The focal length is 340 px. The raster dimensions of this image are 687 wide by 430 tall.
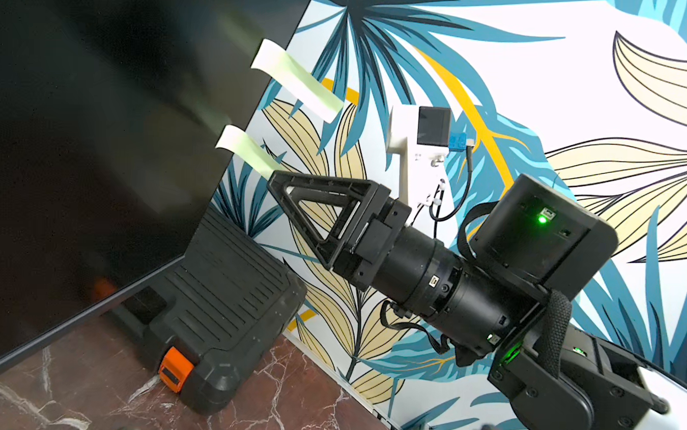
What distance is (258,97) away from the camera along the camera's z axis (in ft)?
0.890

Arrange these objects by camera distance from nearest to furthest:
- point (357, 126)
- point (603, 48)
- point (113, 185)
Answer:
1. point (113, 185)
2. point (603, 48)
3. point (357, 126)

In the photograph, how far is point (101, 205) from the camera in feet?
0.611

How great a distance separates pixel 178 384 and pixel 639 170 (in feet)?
1.962

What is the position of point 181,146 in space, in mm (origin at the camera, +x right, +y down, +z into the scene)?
(-110, -43, 223)

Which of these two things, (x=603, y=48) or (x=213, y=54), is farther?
(x=603, y=48)

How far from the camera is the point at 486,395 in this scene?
580 mm

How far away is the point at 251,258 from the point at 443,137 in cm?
40.4

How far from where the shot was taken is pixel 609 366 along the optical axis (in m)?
0.241

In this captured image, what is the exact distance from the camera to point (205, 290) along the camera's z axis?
1.533 feet

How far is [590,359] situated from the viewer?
0.240 m

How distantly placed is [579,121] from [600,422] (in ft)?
1.123

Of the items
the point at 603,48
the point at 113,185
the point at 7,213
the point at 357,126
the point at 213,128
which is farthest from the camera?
the point at 357,126

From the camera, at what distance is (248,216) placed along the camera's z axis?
63.9 centimetres

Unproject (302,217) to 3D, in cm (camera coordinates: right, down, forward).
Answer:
(-3.2, 0.2, 25.0)

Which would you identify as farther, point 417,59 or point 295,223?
point 417,59

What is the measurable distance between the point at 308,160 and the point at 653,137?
0.428m

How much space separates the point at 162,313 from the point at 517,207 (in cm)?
39.8

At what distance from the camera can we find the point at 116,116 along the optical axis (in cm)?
15.8

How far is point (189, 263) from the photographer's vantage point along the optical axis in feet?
1.597

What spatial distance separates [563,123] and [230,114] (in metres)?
0.405

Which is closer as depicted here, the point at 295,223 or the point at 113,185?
the point at 113,185

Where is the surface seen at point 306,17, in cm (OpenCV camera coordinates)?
(-5.8, -26.8, 52.2)
